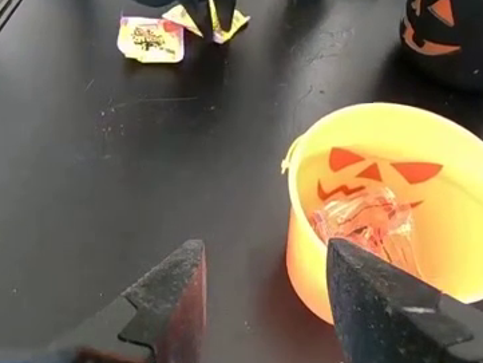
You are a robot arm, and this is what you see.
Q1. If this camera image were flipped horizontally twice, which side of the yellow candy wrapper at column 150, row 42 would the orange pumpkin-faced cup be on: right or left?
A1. right

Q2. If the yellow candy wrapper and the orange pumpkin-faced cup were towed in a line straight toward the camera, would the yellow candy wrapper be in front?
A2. no

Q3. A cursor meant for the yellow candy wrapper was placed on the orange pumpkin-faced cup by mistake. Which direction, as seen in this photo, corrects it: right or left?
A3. left

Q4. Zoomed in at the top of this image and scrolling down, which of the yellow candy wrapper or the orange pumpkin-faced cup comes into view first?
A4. the yellow candy wrapper

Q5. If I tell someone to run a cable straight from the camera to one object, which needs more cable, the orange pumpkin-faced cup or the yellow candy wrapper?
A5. the yellow candy wrapper

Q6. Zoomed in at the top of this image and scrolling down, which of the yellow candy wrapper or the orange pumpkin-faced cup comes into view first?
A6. the yellow candy wrapper

